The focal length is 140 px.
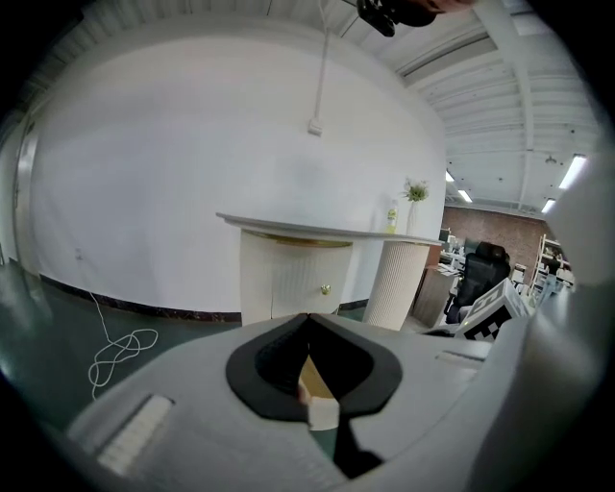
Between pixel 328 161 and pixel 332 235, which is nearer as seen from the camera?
pixel 332 235

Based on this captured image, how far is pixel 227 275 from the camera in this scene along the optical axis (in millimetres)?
821

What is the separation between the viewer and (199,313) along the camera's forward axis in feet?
2.617

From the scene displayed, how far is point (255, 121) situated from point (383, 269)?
1.191 metres

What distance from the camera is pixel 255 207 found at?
0.792 m

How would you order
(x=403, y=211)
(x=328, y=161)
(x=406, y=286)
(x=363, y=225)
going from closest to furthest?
(x=406, y=286)
(x=328, y=161)
(x=363, y=225)
(x=403, y=211)

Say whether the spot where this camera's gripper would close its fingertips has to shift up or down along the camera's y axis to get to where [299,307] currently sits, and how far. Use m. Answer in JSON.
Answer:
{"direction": "down", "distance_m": 0.123}

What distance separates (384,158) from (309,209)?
805 millimetres

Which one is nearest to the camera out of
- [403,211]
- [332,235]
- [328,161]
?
[332,235]

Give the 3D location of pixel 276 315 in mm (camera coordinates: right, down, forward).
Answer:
(-84, 204, 387)

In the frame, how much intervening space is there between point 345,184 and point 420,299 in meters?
1.794

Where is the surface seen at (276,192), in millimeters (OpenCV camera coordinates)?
(-171, -304, 812)

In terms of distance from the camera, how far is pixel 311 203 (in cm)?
89.8

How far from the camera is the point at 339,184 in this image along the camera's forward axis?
3.050 ft

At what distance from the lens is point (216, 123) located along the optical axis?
1.968ft

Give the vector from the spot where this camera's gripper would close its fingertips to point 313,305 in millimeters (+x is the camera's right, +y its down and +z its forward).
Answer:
(15, 118, 280)

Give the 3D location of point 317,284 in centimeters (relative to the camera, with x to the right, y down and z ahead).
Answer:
(3.2, 10.7, 37.5)

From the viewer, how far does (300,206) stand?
0.878 m

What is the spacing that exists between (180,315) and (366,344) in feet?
3.987

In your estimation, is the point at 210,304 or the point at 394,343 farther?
the point at 210,304

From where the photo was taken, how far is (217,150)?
64.7 cm

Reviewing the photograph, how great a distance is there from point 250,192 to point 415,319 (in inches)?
89.40

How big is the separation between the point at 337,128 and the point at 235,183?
76.9 cm

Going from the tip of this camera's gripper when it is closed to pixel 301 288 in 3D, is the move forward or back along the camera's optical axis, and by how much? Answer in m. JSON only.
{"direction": "forward", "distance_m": 0.258}

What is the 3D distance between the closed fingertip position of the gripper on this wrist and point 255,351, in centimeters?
6.0

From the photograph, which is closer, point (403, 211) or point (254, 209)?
point (254, 209)

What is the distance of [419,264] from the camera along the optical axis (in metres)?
0.725
